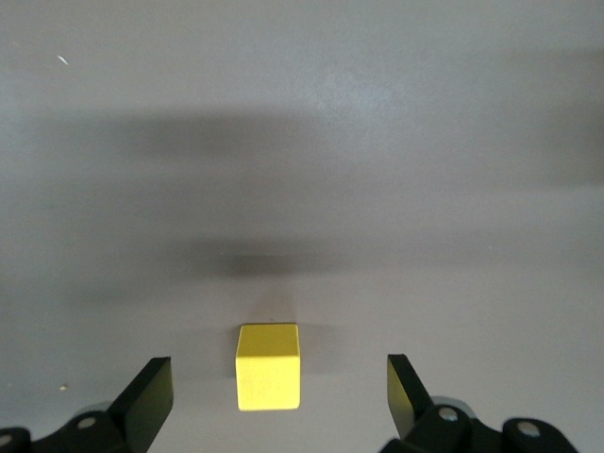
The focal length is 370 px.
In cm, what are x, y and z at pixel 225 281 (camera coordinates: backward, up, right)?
(-30.5, -4.5, -6.6)

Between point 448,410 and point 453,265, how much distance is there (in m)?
0.223

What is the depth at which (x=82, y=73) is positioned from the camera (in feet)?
0.837

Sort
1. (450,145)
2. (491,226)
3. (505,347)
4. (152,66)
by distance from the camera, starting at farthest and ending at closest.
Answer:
1. (505,347)
2. (491,226)
3. (450,145)
4. (152,66)

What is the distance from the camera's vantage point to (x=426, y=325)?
1.066ft

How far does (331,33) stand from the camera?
25.5 centimetres

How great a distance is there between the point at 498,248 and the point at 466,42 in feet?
0.540

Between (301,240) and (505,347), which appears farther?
(505,347)

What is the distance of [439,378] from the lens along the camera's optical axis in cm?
34.3

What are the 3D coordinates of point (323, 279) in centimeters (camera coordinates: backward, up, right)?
(-30.9, -4.4, 1.6)

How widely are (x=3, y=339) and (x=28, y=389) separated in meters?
0.053

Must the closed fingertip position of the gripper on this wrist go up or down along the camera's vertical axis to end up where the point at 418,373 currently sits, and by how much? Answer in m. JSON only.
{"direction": "down", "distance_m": 0.076}

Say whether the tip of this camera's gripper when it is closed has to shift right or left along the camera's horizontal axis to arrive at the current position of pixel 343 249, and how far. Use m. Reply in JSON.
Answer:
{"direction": "right", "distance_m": 0.043}

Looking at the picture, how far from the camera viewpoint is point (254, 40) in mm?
254

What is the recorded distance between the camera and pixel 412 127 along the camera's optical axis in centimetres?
27.5

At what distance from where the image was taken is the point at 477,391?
1.144ft

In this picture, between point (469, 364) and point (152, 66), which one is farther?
point (469, 364)

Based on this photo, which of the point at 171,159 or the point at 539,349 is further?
the point at 539,349

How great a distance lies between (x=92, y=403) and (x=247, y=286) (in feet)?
0.618

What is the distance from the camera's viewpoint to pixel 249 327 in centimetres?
31.5

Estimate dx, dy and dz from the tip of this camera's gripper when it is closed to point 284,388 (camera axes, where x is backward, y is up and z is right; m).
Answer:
(-0.118, -0.064, -0.005)

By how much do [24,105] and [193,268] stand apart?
0.555ft

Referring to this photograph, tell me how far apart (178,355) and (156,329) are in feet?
0.102

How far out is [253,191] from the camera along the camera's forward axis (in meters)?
0.284

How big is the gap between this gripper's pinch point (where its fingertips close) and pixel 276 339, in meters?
0.137

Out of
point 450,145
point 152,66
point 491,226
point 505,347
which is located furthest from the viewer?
point 505,347

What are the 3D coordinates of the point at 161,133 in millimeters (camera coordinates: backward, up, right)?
(-269, 70, -105)
